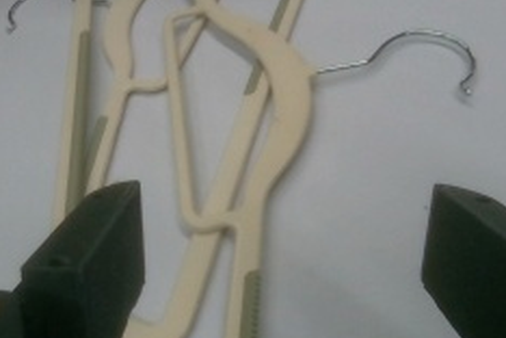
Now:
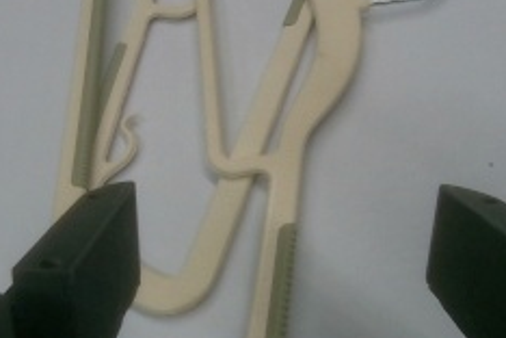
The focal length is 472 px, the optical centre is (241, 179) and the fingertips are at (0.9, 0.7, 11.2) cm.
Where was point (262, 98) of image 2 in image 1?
[228, 160]
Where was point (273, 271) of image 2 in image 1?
[241, 314]
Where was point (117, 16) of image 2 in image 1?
[98, 93]
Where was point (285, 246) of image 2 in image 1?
[251, 291]
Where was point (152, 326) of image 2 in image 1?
out of view
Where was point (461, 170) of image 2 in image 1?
[404, 213]
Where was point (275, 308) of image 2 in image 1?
out of view
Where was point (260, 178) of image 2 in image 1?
[228, 232]
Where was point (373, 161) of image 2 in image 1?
[326, 211]
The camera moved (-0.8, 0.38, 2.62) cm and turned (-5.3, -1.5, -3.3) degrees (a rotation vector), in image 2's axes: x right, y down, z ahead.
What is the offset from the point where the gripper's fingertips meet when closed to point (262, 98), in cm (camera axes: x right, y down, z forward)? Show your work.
Same point in image 1: (228, 160)
Lens distortion: small
Without the rotation = (228, 160) rotated by (5.3, 1.5, 3.3) degrees = (243, 116)
Parallax in x = 243 - 262 = -19 px
Pixels from centre = 243 - 241 = 2 px
Depth = (focal length × move right - pixels from centre × move ahead) / parallax = (472 × (-0.8) - 2 × 2.62) / (-19) = (-377.6 - 5.24) / (-19) = -382.84 / (-19) = 20.1 cm
Right of the camera = (x - centre x) × depth / focal length = (262 - 241) × 20.1 / 472 = 0.9 cm
Down from the camera = (y - centre y) × depth / focal length = (98 - 179) × 20.1 / 472 = -3.4 cm
From the fingertips = (right, down, depth) - fingertips = (0.9, -3.4, 20.1) - (0.9, 0.7, 11.2) = (0.0, -4.1, 8.9) cm
Between the fingers? no
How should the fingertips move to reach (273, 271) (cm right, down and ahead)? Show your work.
Same point in image 1: (241, 314)
Lens distortion: small
Without the rotation = (241, 314) rotated by (5.3, 1.5, 3.3) degrees = (247, 268)
Parallax in x = 247 - 273 = -26 px
Pixels from centre = 247 - 241 = 6 px
Depth = (focal length × move right - pixels from centre × move ahead) / parallax = (472 × (-0.8) - 6 × 2.62) / (-26) = (-377.6 - 15.72) / (-26) = -393.32 / (-26) = 15.1 cm
Right of the camera = (x - centre x) × depth / focal length = (273 - 241) × 15.1 / 472 = 1.0 cm
Down from the camera = (y - centre y) × depth / focal length = (271 - 179) × 15.1 / 472 = 2.9 cm
From the fingertips = (right, down, depth) - fingertips = (1.0, 2.9, 15.1) - (0.9, 0.7, 11.2) = (0.1, 2.2, 3.9) cm
Between the fingers? no
